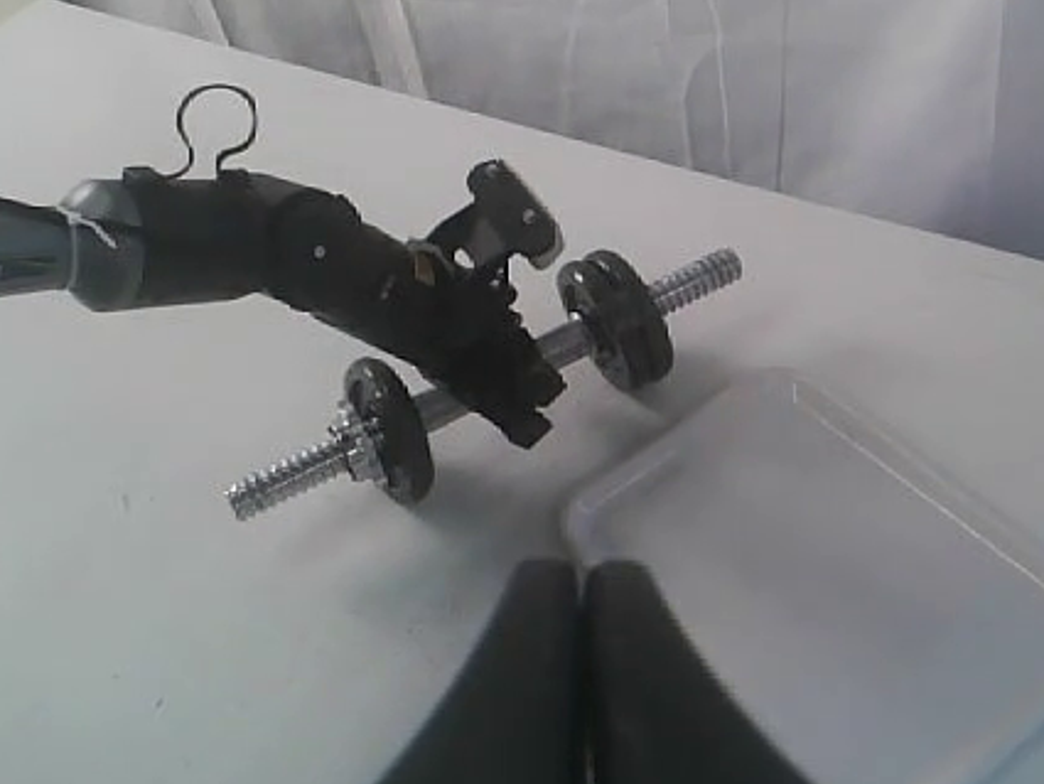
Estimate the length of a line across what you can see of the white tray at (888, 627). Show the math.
Real size ≈ 26.4 cm
Opposite edges: (681, 425), (1018, 745)
Size in the image = sqrt((1018 - 681)^2 + (745 - 425)^2) = 465 px
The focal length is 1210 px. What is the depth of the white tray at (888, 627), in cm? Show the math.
Depth = focal length * real size / size in the image = 1210 * 26.4 / 465 = 68.7 cm
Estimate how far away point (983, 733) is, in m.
0.604
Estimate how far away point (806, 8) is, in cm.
86.4
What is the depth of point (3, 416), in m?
0.856
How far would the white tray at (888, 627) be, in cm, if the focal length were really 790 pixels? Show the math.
Depth = focal length * real size / size in the image = 790 * 26.4 / 465 = 44.9 cm
